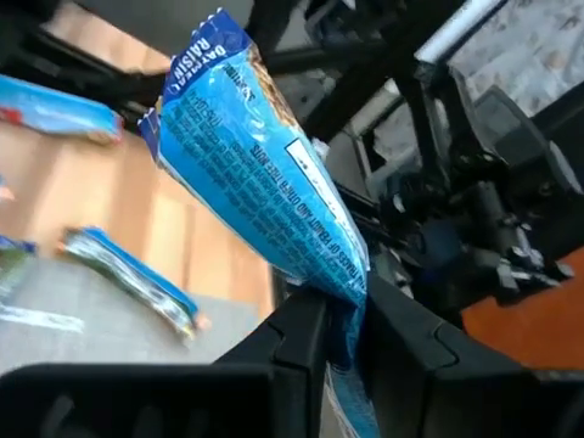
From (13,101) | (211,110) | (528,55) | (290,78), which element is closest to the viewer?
(211,110)

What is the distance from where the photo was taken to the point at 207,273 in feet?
1.297

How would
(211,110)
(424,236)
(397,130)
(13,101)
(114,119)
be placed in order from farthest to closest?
1. (397,130)
2. (424,236)
3. (114,119)
4. (13,101)
5. (211,110)

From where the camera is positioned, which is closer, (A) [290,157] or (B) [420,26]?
(A) [290,157]

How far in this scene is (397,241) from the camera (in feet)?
2.164

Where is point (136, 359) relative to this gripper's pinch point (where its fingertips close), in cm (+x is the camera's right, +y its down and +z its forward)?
(-13.4, 8.7, 19.6)

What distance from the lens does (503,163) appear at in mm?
518

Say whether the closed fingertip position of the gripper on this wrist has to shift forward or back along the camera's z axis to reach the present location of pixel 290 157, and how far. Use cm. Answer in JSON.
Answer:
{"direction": "back", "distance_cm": 2.6}

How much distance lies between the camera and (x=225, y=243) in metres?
0.435

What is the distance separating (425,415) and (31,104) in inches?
16.37

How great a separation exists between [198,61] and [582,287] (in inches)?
68.96

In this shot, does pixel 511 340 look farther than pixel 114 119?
Yes

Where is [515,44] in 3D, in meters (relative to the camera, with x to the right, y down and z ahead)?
(1.398, -1.094, 2.395)

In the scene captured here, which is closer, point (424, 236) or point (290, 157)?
point (290, 157)

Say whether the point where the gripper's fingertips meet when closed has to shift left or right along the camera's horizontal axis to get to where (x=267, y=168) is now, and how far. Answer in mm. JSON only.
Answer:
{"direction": "left", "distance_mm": 20}

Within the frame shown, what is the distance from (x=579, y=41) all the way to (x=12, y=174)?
2.711m

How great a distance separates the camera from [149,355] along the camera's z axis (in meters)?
0.312

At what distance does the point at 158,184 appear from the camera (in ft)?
1.389

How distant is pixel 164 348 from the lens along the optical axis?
1.063 ft

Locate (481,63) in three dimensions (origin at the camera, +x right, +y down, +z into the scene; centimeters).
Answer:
(124.0, -101.7, 252.1)

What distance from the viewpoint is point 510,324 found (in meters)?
1.555

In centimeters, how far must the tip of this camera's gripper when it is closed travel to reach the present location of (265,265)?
35.0

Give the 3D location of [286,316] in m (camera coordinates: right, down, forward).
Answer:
(-0.001, 0.019, 0.076)

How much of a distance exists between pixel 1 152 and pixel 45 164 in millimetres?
31

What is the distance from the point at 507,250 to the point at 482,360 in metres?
0.468

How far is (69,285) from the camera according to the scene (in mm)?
307

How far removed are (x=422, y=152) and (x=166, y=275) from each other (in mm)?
458
